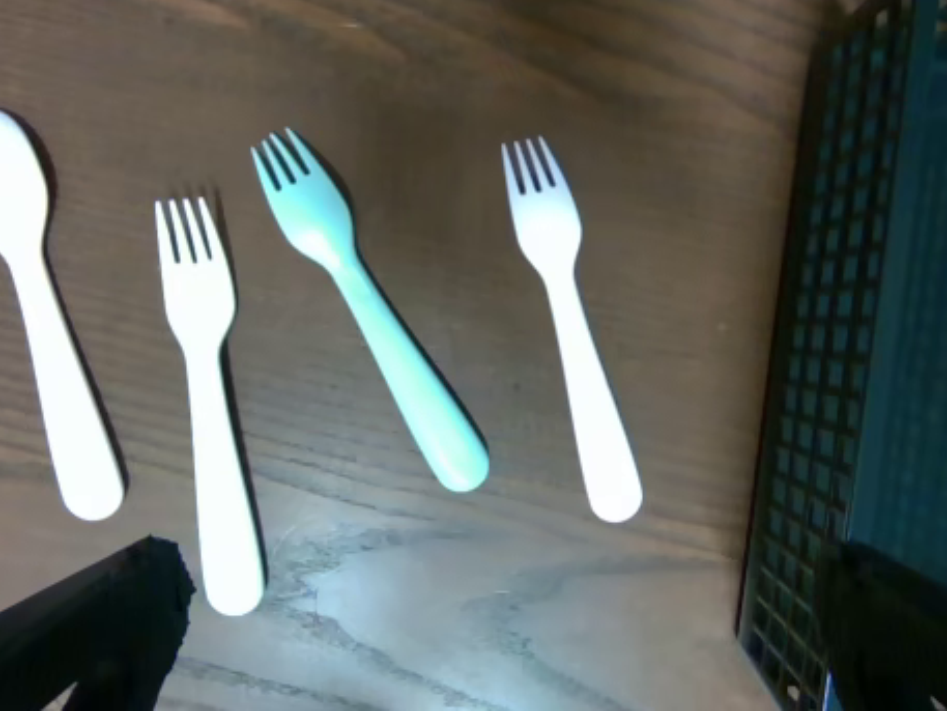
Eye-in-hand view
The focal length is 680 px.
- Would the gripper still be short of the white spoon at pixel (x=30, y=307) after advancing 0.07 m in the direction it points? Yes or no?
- yes
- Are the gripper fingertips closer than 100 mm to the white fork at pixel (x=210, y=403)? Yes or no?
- no
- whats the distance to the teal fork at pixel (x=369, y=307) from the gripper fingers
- 18.4 cm
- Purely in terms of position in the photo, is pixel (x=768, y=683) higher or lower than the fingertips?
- lower
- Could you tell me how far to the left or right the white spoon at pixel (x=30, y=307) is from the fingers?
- 17.7 cm left
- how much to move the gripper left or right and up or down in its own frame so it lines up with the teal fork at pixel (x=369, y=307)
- 4.9 cm left, 3.4 cm down
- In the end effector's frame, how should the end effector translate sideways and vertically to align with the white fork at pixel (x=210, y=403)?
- 11.0 cm left, 6.5 cm down
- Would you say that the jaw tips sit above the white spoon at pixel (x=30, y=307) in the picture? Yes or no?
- no
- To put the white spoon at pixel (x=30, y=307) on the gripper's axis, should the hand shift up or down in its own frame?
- down
